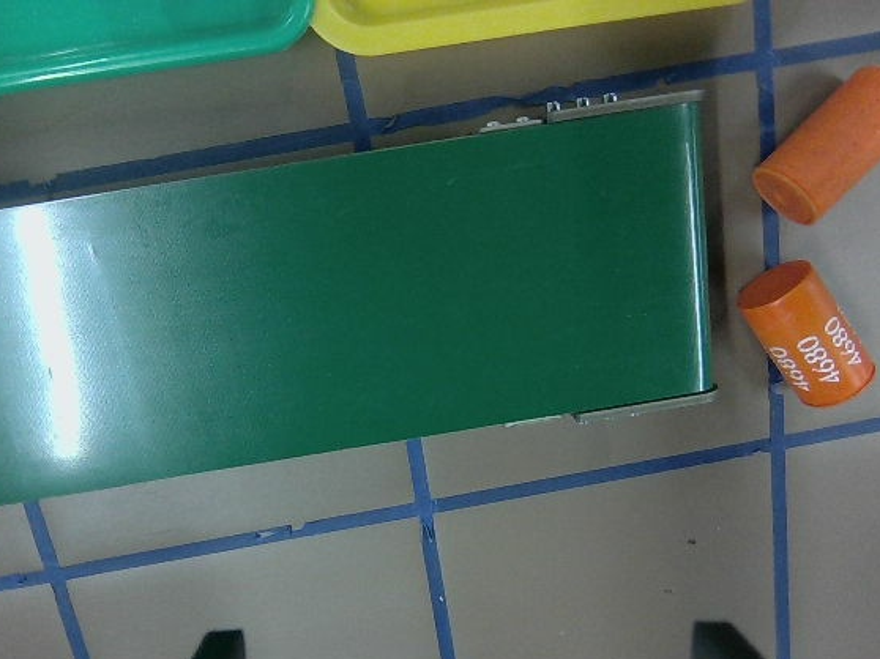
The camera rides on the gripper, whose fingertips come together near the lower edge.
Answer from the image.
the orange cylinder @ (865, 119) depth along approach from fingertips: 0.26 metres
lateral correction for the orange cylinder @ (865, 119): right
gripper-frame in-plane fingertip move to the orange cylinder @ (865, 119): right: 0.23 metres / up: 0.17 metres
